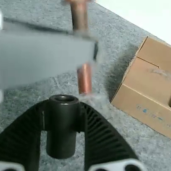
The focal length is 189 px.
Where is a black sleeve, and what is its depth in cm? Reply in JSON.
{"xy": [61, 126], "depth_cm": 11.6}
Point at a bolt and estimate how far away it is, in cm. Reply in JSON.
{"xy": [80, 15], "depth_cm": 11.5}
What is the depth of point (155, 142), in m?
0.263
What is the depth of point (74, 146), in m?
0.124
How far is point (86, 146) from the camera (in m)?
0.090
